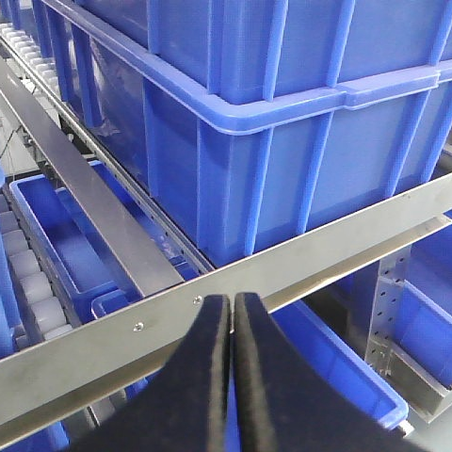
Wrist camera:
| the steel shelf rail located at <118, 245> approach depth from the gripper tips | 30 cm |
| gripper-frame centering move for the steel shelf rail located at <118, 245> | left 10 cm and down 11 cm |
